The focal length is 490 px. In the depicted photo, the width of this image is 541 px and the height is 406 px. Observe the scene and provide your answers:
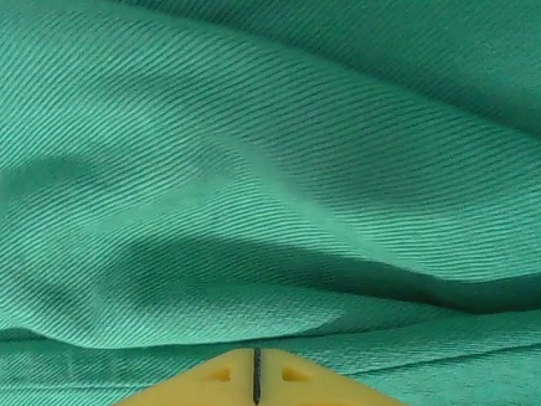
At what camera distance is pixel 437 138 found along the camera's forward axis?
0.10 m

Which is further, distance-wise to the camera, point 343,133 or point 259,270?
point 259,270

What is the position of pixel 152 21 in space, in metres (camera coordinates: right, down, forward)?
(-0.026, -0.040, 0.105)

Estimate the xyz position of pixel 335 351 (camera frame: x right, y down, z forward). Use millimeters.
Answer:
(16, 37, 122)

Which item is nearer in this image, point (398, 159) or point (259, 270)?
point (398, 159)

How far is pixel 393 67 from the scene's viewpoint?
10.8cm

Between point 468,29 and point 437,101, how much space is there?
0.051 ft

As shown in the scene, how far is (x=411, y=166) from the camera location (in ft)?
0.34

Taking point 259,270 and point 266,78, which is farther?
point 259,270

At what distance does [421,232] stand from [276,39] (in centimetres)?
5.4

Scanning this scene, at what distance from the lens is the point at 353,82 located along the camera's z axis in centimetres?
10.3

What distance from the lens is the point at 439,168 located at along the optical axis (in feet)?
0.34

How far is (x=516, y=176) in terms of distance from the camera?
101mm

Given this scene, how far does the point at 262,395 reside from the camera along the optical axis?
7.3 cm

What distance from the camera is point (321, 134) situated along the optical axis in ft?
0.34

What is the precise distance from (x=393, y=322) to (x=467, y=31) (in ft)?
0.23

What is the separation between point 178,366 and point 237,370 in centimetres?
6.9
